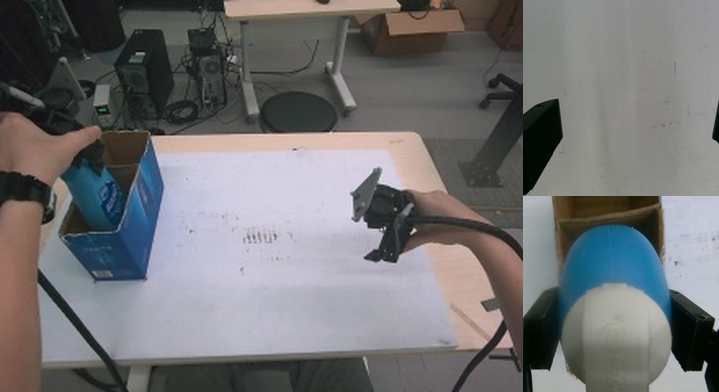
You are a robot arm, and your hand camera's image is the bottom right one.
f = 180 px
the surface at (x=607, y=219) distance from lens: 17.3 cm
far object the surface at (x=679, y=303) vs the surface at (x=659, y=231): the surface at (x=659, y=231)
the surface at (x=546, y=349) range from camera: 7.3 cm
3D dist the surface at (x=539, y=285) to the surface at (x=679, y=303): 30.1 cm
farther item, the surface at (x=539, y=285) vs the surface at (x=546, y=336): the surface at (x=539, y=285)
